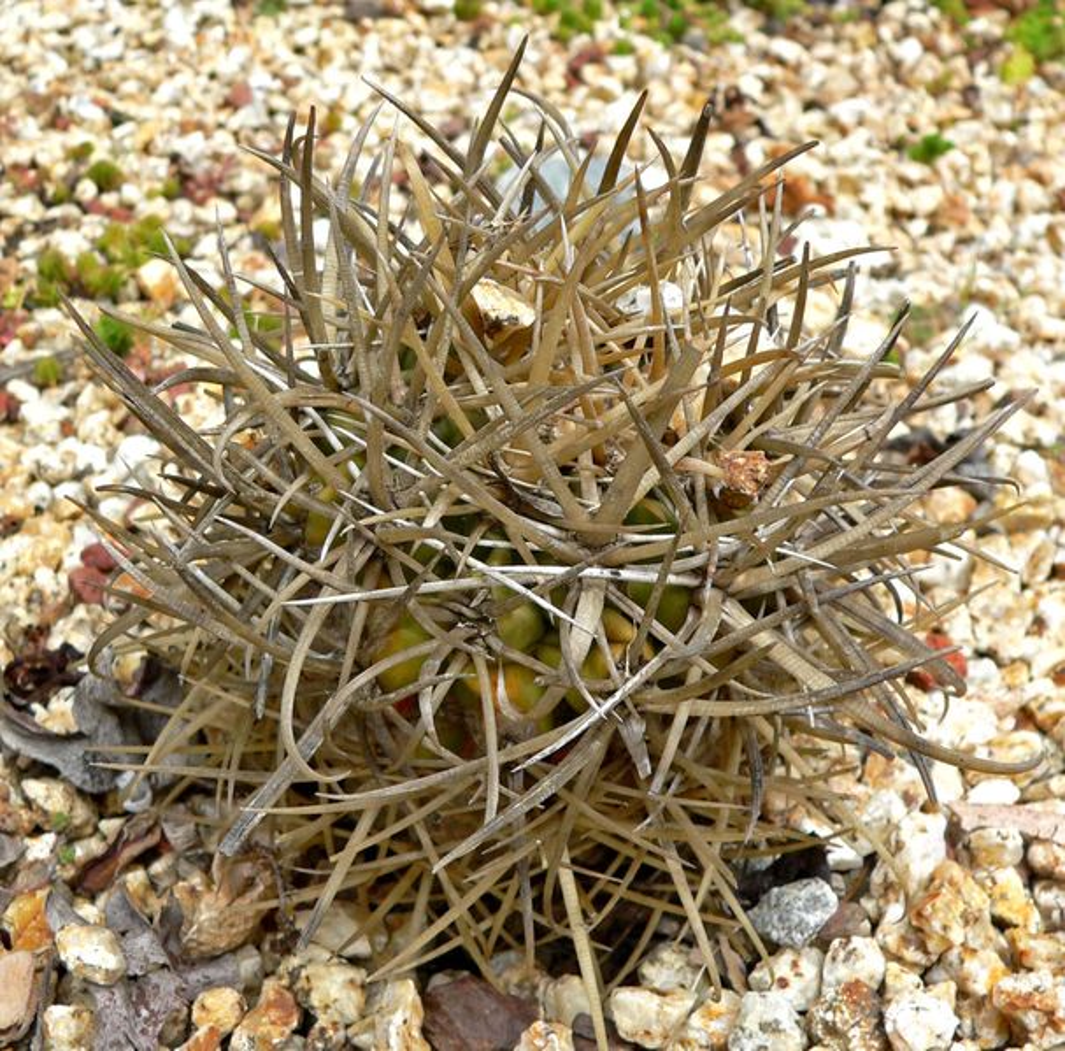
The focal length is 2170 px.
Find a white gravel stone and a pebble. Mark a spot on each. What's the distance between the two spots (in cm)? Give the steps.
White gravel stone: at (793, 911), depth ~ 34.7 cm
Pebble: at (951, 909), depth ~ 34.9 cm
Gap in the image plane ~ 2.6 cm
Depth gap = 34.9 - 34.7 = 0.2 cm
Distance = sqrt(gap in the image plane**2 + depth gap**2) = sqrt(2.6**2 + 0.2**2) = 2.6 cm
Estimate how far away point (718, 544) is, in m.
0.30
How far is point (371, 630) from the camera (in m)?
0.30
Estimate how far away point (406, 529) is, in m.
0.29
